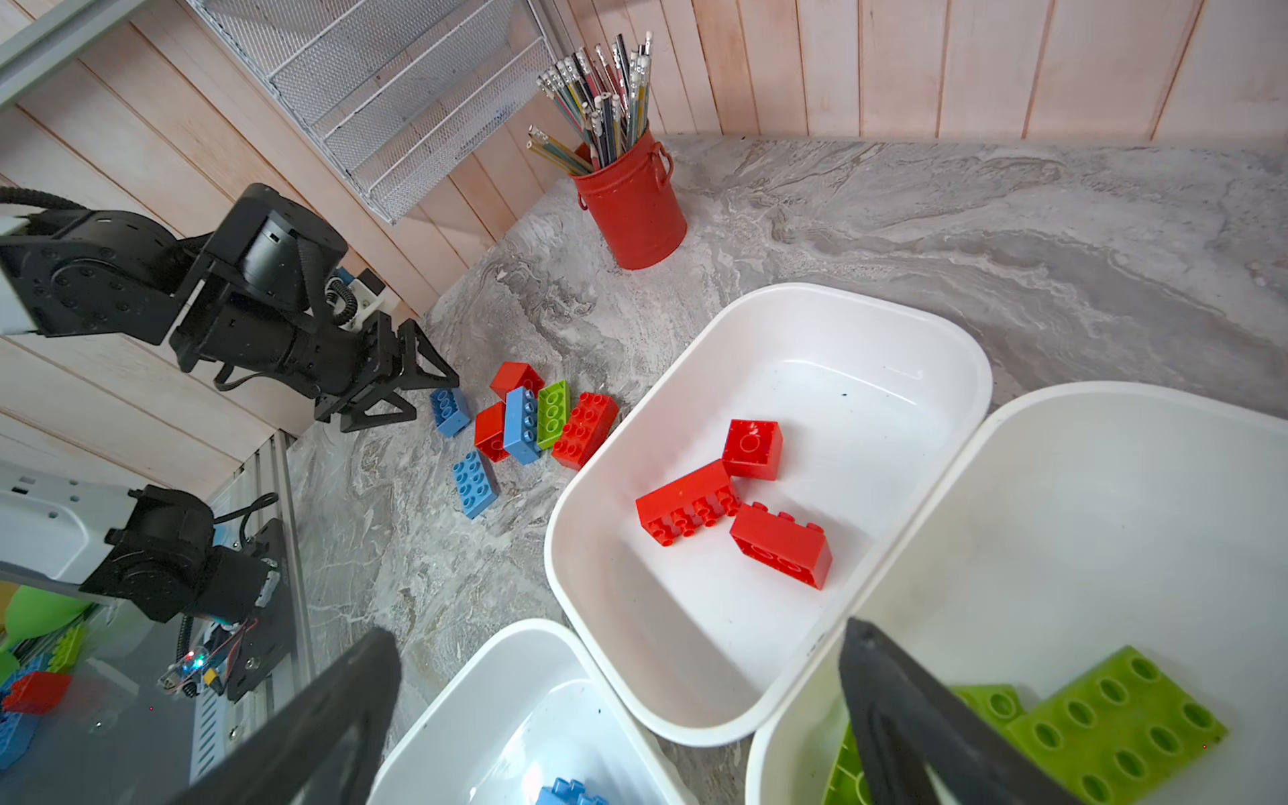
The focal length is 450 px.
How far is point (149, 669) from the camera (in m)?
0.512
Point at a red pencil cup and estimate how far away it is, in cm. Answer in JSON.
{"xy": [628, 194], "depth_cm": 45.1}
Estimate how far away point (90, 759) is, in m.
0.469
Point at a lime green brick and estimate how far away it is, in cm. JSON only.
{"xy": [1120, 730], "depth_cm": 16.9}
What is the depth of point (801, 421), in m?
0.316
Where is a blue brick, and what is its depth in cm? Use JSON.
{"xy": [476, 488], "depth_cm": 42.2}
